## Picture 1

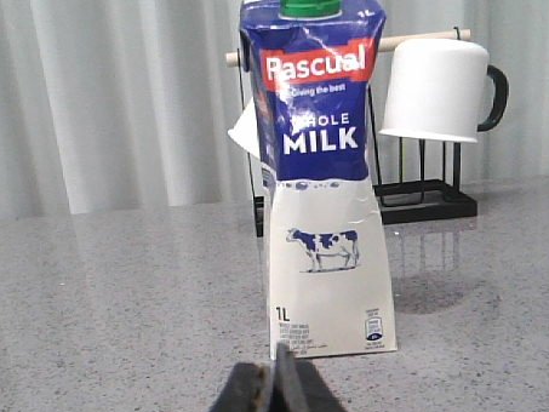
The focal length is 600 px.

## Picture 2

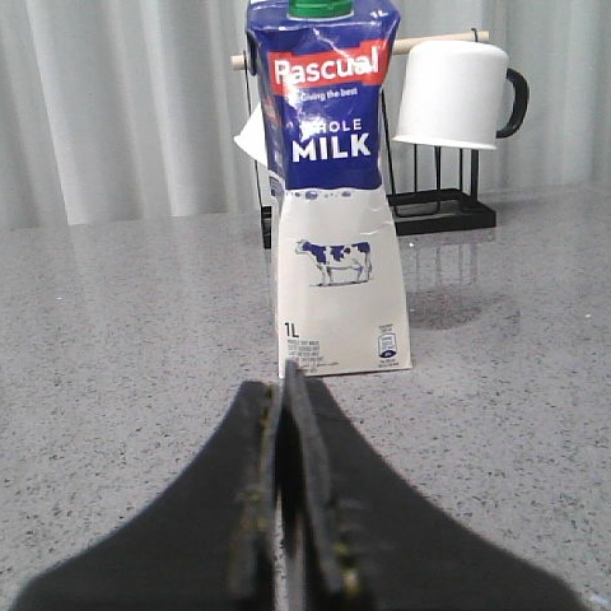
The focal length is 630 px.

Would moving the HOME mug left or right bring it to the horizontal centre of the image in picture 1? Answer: left
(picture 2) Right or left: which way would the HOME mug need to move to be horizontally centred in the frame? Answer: left
